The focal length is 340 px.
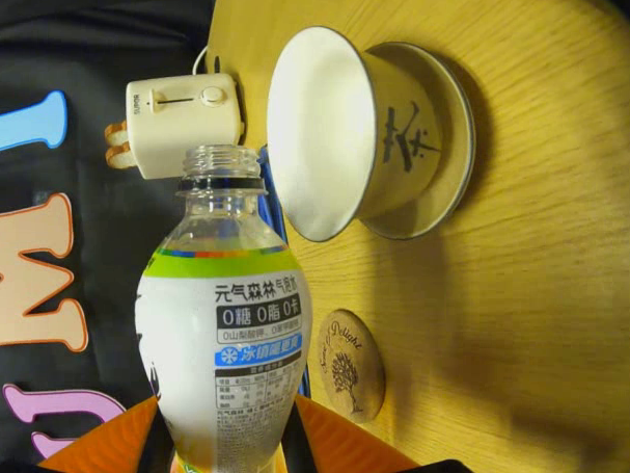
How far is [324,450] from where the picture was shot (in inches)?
3.37

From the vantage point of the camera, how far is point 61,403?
45.0 cm

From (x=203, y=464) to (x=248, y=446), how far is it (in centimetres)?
2.1

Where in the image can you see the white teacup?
(354, 131)

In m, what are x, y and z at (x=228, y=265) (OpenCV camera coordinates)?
(-0.023, 0.009, 0.087)

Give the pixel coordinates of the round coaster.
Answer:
(353,363)

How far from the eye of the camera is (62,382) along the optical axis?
461 mm

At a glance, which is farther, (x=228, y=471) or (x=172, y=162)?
(x=172, y=162)

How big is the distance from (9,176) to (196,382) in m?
0.758

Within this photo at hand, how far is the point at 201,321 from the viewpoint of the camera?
79 millimetres

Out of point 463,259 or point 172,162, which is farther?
point 172,162

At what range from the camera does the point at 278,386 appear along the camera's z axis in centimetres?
9.2

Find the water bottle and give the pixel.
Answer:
[219,339]

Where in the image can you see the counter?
(562, 299)

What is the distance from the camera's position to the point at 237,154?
0.329 feet

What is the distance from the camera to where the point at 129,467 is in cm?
6.1

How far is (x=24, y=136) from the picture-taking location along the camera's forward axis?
489 mm

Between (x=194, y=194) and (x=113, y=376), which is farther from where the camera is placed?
(x=113, y=376)

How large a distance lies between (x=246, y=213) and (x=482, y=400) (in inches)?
5.06

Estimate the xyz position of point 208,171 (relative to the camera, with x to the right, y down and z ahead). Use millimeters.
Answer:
(-32, -23, 95)

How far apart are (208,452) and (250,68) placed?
16.58 inches
